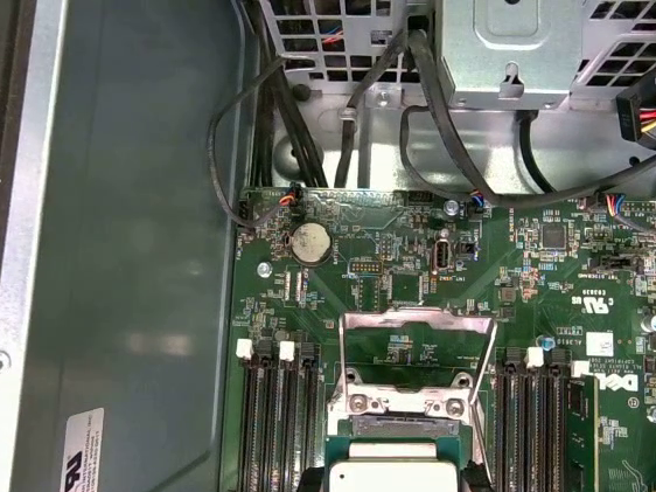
**Question:** How broad is the round coin battery at [309, 242]?
**Answer:** 2 cm.

**Question:** what depth is the motherboard at [588, 258] at
**Answer:** 23 cm.

